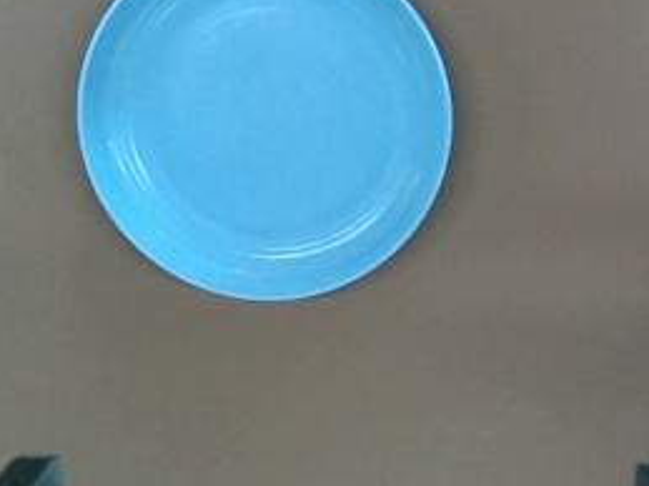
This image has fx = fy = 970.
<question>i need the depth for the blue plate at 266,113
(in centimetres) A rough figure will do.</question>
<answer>54 cm</answer>
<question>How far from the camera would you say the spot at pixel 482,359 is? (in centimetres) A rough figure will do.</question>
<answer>57 cm</answer>
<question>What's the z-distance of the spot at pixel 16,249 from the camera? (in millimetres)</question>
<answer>576 mm</answer>
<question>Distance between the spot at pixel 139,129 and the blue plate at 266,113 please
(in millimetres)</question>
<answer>71 mm</answer>
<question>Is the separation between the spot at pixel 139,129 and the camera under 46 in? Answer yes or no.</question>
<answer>yes</answer>
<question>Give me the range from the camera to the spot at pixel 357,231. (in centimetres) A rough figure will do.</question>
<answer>55 cm</answer>
